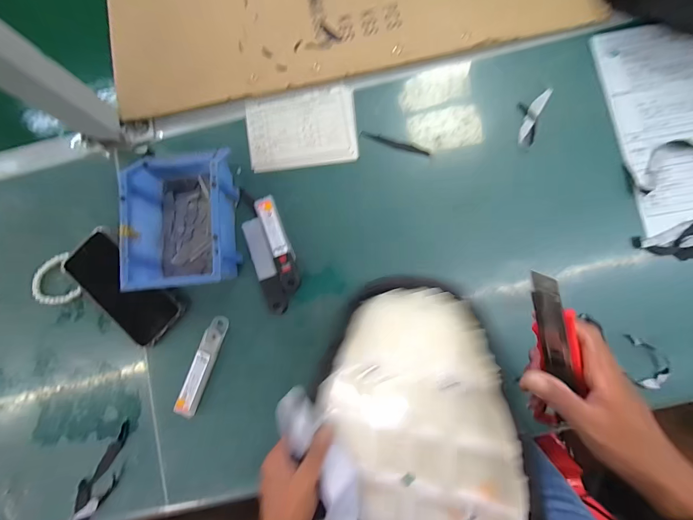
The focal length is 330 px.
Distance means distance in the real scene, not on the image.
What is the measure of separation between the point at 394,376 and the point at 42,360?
0.472 metres

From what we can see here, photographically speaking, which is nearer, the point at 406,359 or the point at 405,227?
the point at 406,359

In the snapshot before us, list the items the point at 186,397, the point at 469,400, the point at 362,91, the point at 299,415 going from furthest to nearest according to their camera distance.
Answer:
1. the point at 362,91
2. the point at 186,397
3. the point at 299,415
4. the point at 469,400

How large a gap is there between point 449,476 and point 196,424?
306 mm

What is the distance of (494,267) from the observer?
43.9 centimetres

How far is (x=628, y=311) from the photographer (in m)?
0.412

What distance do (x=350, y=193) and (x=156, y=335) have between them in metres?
0.317

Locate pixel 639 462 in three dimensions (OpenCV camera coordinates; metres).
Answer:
(0.208, 0.143, 0.234)

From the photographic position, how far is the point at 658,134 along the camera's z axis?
17.12 inches

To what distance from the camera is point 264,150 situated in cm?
46.0

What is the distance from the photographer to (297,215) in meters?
0.441

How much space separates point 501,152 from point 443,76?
0.434 ft

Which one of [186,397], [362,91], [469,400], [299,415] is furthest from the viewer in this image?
[362,91]

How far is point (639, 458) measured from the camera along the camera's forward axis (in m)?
0.234

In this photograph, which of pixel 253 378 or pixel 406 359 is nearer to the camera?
pixel 406 359

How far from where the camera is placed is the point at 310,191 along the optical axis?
0.448 m

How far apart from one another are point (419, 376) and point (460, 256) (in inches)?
7.78

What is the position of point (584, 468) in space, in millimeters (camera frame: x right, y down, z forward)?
(220, 193, 305)

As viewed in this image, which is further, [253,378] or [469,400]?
[253,378]

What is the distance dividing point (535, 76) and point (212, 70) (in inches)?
17.75

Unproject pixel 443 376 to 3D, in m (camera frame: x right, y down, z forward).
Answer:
(0.088, 0.106, 0.302)

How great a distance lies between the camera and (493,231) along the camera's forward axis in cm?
44.1

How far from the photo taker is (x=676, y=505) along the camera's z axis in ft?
0.736
